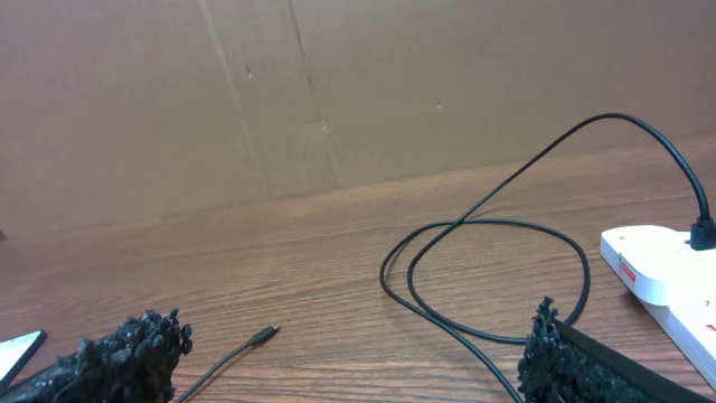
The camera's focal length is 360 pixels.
Question: How far is the white power strip at (667, 272) from my fingertips? Use cm. Digits only.
Answer: 27

